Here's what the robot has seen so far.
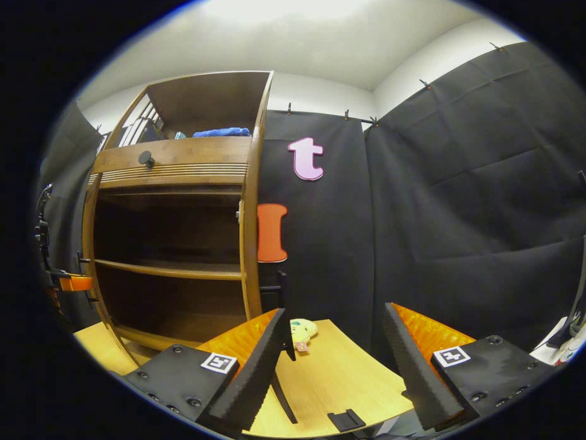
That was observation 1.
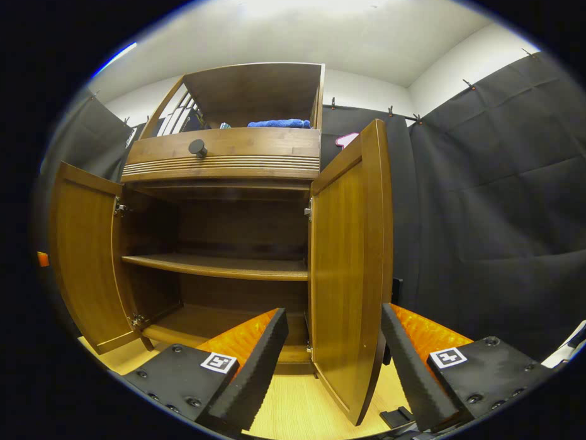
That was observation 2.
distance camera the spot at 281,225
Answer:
about 748 mm
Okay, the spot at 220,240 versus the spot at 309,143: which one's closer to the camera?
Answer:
the spot at 309,143
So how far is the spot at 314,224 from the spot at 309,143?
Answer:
about 227 mm
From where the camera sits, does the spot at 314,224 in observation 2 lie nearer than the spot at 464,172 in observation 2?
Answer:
yes
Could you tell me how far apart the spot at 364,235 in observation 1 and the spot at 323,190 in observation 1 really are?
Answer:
about 377 mm
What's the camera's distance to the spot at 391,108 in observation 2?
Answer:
about 1144 mm
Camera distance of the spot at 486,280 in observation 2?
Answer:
about 486 mm
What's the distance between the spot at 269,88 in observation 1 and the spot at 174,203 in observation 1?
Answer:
about 591 mm
